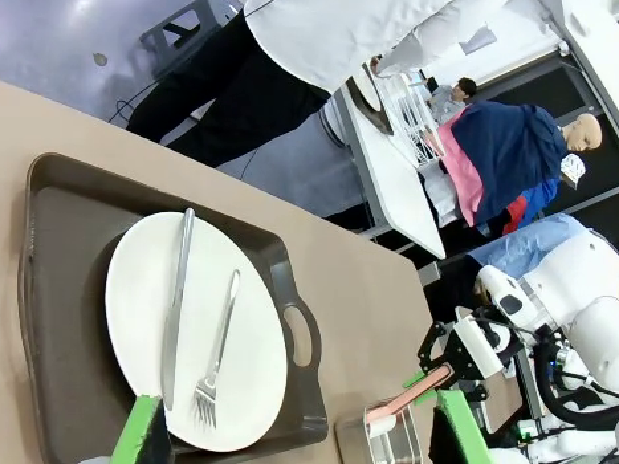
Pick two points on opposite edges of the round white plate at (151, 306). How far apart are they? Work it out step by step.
Real size ≈ 25.3 cm
Edges: (150, 215), (240, 449)
Apparent size = sqrt((240 - 150)^2 + (449 - 215)^2) = 251 px
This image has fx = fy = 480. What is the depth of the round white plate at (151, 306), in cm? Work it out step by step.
Distance from the camera = focal length * real size / apparent size = 480 * 25.3 / 251 = 48.4 cm
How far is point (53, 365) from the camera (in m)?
0.346
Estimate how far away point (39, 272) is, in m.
0.365
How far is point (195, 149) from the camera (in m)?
1.265
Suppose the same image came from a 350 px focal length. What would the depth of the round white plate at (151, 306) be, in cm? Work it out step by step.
Distance from the camera = focal length * real size / apparent size = 350 * 25.3 / 251 = 35.3 cm
